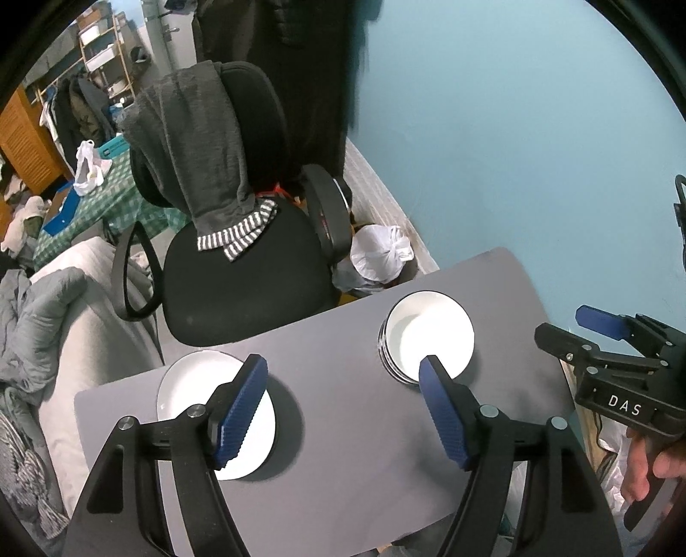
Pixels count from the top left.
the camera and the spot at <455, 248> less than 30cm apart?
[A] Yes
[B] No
[B]
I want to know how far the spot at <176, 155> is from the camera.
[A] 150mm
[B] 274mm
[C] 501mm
[C]
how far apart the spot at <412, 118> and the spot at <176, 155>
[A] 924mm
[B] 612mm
[B]
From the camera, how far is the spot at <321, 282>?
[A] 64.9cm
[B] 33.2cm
[A]
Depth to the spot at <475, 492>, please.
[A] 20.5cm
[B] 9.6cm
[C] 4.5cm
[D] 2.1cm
[C]
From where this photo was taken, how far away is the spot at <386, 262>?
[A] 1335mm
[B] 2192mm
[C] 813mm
[C]
